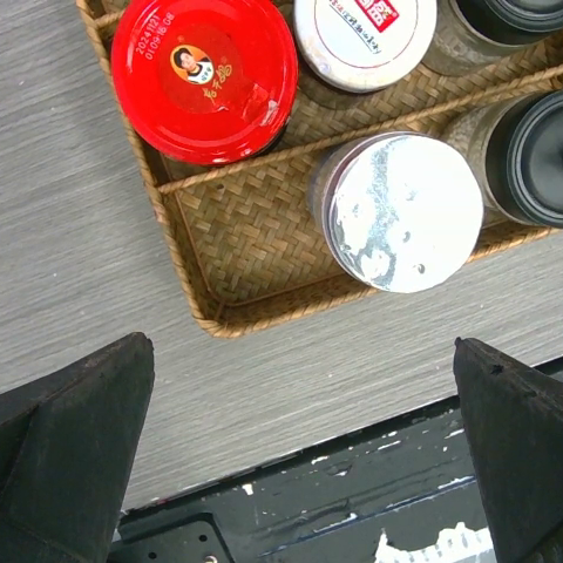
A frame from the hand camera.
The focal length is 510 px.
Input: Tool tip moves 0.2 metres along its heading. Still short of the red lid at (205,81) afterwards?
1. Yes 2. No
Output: 2.
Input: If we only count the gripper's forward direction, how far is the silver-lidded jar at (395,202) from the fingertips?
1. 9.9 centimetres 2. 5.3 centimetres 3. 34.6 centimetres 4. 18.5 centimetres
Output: 2.
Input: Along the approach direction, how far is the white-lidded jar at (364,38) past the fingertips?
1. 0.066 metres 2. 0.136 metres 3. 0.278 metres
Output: 2.
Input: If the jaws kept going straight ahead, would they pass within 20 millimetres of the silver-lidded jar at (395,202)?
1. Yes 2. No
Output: 2.
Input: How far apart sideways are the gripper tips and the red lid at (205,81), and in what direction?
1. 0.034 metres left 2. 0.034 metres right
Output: 1.
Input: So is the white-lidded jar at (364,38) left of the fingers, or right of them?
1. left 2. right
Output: 2.
